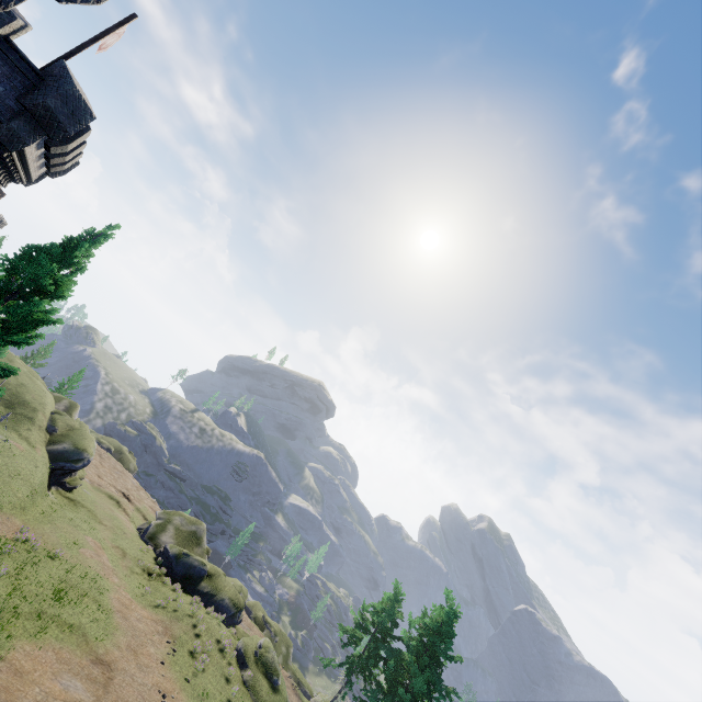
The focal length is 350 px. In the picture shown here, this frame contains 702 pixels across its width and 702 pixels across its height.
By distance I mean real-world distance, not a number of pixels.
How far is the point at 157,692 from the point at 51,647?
630 cm

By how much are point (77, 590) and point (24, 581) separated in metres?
4.13

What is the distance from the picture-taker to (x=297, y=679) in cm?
5228

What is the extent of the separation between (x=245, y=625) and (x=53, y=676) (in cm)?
4275

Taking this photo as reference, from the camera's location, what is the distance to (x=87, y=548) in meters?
29.6

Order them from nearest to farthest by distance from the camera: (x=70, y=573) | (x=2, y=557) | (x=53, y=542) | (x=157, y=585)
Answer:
1. (x=2, y=557)
2. (x=70, y=573)
3. (x=53, y=542)
4. (x=157, y=585)

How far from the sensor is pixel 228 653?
86.9ft

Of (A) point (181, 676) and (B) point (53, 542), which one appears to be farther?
(B) point (53, 542)

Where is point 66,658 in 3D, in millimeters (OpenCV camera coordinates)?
(-14369, 15532, 17719)

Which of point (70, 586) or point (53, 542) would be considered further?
point (53, 542)

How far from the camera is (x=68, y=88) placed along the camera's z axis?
12.3 m

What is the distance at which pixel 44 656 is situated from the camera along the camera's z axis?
55.3 ft

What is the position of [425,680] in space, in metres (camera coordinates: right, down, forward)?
(4.75, 21.13, 22.50)

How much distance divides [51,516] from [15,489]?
4619mm

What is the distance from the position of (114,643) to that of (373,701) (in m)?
16.3

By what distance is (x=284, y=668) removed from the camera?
51844 millimetres

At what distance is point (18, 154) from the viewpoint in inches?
545

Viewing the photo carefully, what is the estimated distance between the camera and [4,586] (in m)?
18.8

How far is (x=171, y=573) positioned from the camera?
36062 mm

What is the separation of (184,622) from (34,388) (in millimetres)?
37841

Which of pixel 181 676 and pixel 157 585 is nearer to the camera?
pixel 181 676

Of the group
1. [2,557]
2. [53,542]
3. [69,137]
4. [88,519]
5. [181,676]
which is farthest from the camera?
[88,519]

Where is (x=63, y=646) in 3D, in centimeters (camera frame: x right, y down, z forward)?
(-1498, 1538, 1827)
